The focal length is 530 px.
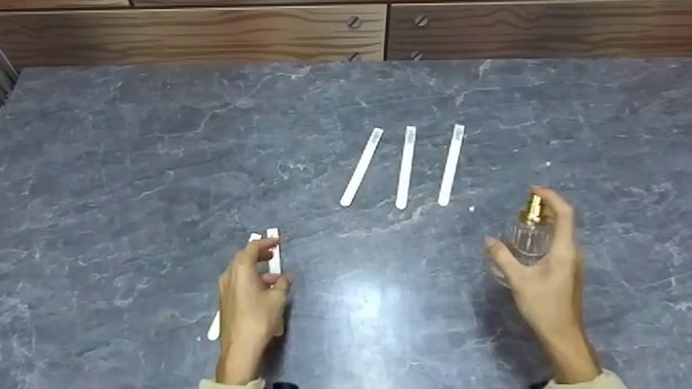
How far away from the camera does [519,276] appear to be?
1.614 ft

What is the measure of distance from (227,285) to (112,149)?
0.33 m

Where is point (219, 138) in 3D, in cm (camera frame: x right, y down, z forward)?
(-17.6, -7.9, 72.5)

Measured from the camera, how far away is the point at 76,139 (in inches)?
28.62

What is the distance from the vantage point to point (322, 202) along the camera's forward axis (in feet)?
2.20

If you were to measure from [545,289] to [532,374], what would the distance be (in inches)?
5.43

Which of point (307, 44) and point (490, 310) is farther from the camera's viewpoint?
point (307, 44)

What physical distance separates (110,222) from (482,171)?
48.3cm

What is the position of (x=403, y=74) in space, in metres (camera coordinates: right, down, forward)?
(0.085, -0.178, 0.783)

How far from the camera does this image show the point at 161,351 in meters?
0.58

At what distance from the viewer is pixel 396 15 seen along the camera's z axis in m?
0.73

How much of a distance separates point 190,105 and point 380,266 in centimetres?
36.7

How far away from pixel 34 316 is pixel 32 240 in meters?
0.10

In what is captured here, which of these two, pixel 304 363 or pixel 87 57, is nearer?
pixel 304 363

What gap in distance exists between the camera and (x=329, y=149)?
71.5 centimetres

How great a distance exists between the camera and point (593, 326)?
595mm

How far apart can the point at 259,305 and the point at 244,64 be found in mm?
431

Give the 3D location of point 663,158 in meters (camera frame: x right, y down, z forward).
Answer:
(0.412, -0.048, 0.708)

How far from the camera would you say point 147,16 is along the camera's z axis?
729mm

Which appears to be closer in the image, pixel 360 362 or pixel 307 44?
pixel 360 362

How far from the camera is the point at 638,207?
2.200ft
